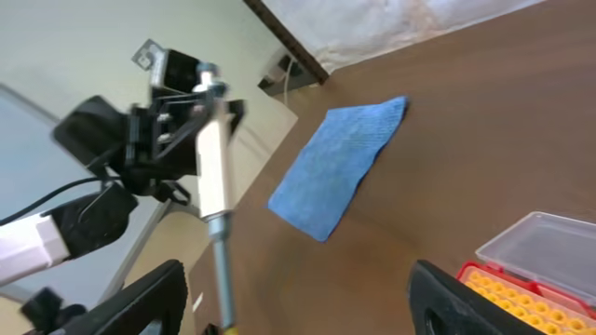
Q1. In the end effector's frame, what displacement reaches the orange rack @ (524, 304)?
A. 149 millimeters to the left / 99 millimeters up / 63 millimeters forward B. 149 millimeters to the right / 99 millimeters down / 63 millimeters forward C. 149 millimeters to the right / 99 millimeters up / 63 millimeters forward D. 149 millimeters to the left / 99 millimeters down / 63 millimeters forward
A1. B. 149 millimeters to the right / 99 millimeters down / 63 millimeters forward

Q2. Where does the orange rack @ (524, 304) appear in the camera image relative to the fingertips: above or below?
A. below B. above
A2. A. below

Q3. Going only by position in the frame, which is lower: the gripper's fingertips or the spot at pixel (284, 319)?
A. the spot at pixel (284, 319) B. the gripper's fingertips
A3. A. the spot at pixel (284, 319)

